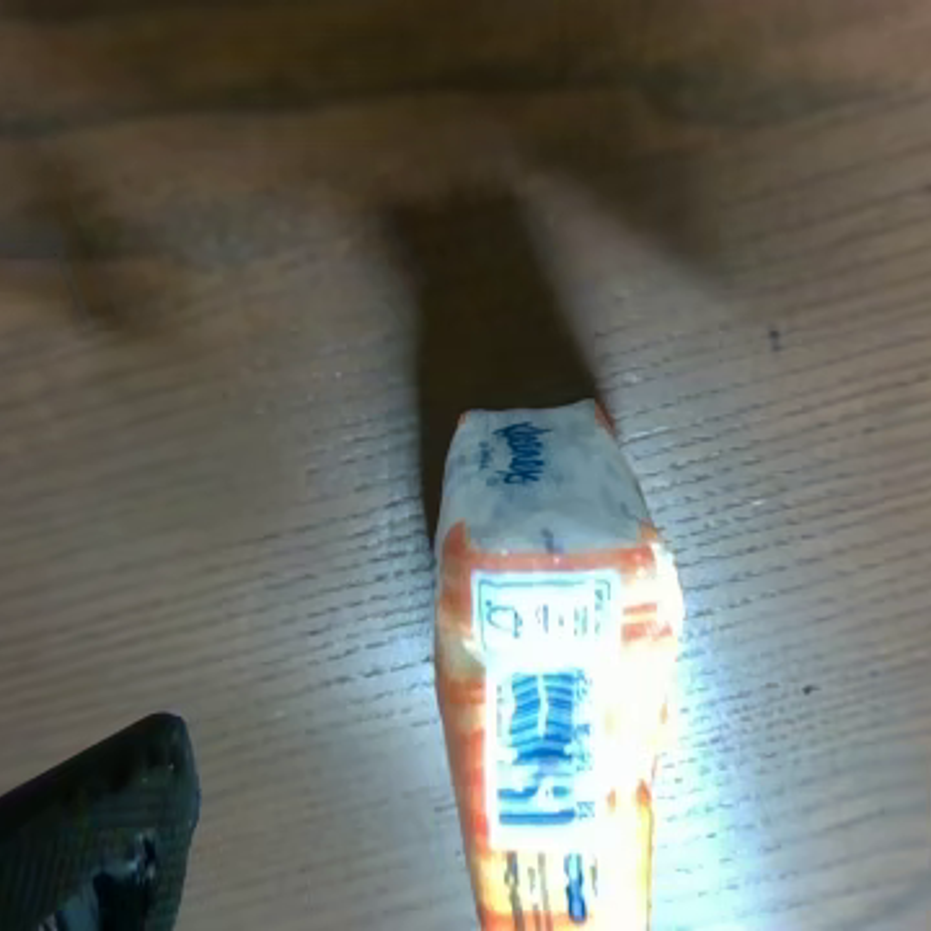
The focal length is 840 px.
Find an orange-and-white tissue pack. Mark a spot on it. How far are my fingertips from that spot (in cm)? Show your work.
Where the fingertips would meet: at (551, 765), depth: about 9.5 cm
Orange-and-white tissue pack: at (562, 609), depth: about 10.3 cm
Forward = object depth - fingertip depth = 10.3 - 9.5 = 0.8 cm
Right of the fingertips: about 0.1 cm
Down from the fingertips: about -1.6 cm
Distance = sqrt(forward^2 + right^2 + down^2) = sqrt(0.8^2 + 0.1^2 + (-1.6)^2) = 1.8 cm
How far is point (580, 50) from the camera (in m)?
0.13
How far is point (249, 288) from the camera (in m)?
0.14
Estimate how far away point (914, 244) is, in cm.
14.8
